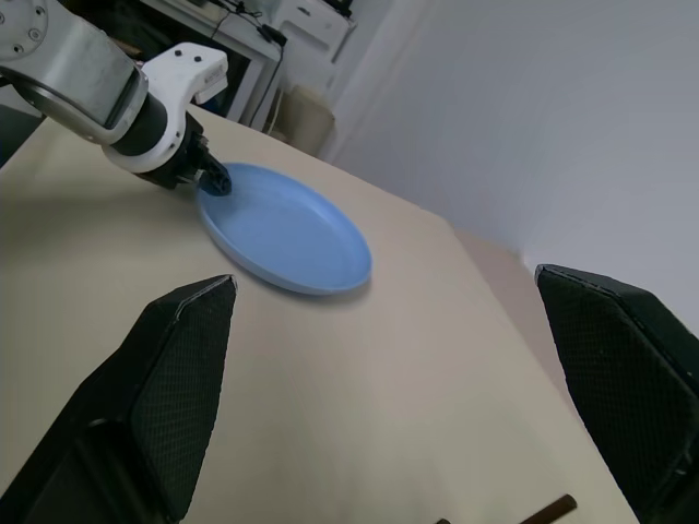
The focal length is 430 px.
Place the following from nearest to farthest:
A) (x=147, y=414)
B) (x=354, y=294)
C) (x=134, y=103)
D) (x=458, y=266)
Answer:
(x=147, y=414) → (x=134, y=103) → (x=354, y=294) → (x=458, y=266)

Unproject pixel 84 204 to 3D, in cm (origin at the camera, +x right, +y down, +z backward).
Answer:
(-20.3, -4.5, -33.5)

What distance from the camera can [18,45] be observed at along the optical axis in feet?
0.73

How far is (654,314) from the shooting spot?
7.0 centimetres

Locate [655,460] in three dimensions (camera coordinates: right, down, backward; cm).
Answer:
(4.7, 3.0, -6.5)

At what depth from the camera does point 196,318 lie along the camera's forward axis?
0.254 ft

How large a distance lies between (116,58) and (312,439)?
27.1cm

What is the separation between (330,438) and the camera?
0.29 meters

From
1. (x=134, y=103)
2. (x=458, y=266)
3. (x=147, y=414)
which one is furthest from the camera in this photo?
(x=458, y=266)

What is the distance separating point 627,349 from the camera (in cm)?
7.0

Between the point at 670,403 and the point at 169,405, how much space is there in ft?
0.24

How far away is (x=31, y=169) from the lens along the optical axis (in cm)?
33.5

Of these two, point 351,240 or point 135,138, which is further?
point 351,240

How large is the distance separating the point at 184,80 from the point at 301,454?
284mm

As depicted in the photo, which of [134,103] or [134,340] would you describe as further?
[134,103]

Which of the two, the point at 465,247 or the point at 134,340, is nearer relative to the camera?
the point at 134,340

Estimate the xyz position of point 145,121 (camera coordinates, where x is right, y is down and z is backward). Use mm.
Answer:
(-139, -98, -300)

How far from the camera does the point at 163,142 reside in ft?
1.03

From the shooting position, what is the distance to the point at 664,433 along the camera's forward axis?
0.06 meters

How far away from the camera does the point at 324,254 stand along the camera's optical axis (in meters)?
0.47

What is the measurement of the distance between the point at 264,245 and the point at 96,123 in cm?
18.1

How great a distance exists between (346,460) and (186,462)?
0.765 feet

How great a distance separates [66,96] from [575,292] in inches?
10.99
